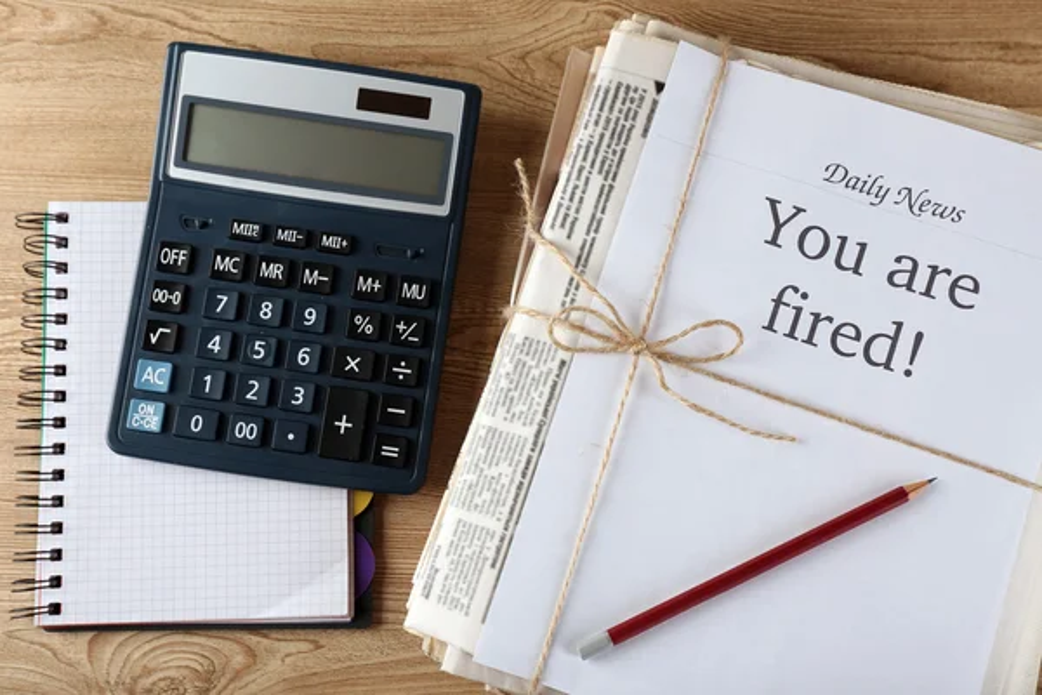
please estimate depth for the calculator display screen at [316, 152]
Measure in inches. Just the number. 27.8
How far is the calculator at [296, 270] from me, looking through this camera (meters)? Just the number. 0.702
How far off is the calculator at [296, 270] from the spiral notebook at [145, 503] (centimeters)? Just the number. 13.7
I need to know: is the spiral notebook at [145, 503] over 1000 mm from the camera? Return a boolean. false
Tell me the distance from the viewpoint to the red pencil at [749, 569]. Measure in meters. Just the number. 0.645
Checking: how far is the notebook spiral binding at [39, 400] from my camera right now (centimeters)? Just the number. 72.5
